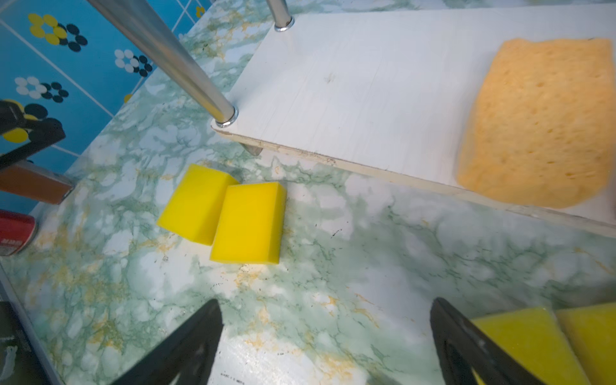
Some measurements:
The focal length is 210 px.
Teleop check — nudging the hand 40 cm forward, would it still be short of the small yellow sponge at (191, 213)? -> nope
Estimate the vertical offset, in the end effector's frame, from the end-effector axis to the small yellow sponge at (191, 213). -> 5.9 cm down
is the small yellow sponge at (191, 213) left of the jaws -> yep
